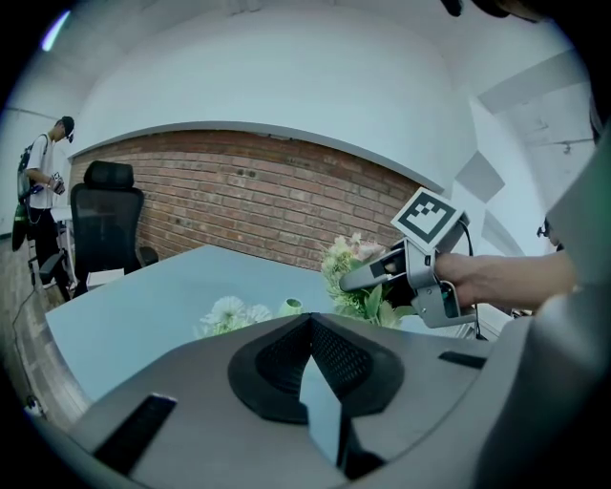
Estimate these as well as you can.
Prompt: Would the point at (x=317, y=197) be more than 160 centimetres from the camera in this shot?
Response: No.

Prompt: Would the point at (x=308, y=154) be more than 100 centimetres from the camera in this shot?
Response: No.

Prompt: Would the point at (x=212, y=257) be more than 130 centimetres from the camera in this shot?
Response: No.

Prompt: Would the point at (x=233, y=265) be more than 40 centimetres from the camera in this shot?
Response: Yes.

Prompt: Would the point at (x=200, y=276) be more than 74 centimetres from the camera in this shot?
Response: No.

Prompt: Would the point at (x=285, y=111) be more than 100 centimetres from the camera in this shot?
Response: No.

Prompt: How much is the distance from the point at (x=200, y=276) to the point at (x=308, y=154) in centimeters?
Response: 76.7 centimetres.

